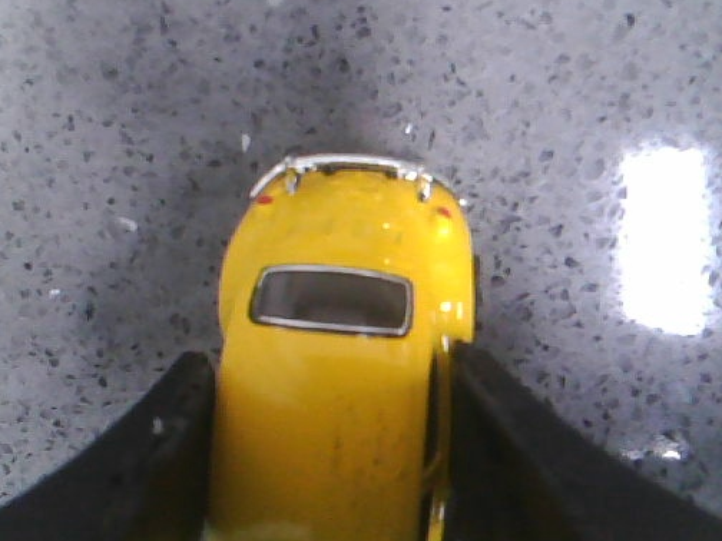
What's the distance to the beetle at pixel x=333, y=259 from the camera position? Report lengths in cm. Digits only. 11
